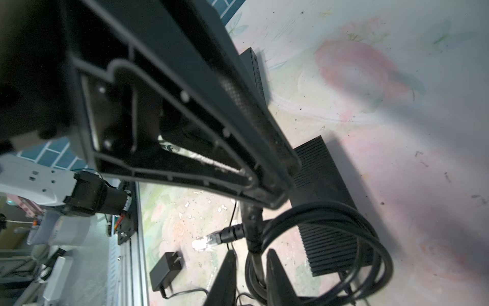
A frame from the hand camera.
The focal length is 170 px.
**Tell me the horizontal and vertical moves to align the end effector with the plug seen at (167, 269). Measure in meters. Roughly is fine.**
left by 0.14 m, down by 0.20 m

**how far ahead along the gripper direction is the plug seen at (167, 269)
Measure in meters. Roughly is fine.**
around 0.12 m

